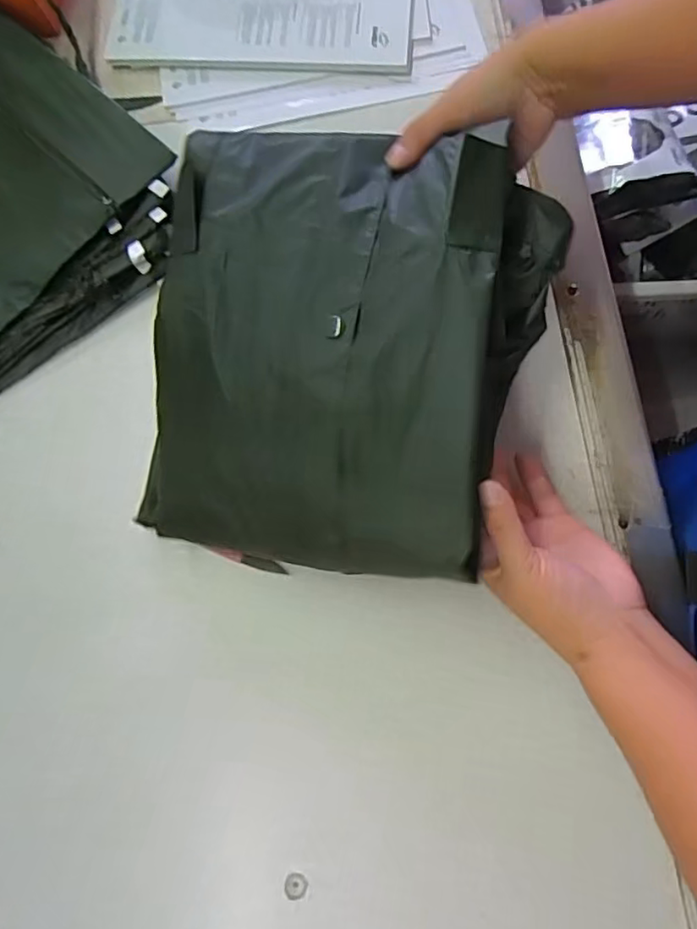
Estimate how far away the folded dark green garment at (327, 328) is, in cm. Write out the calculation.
Edges: (353, 134), (353, 575)
True size ≈ 29.2 cm
Apparent size = 575 - 134 = 441 px
Focal length ≈ 590 px
Distance from the camera = focal length · true size / apparent size = 590 · 29.2 / 441 = 39.1 cm
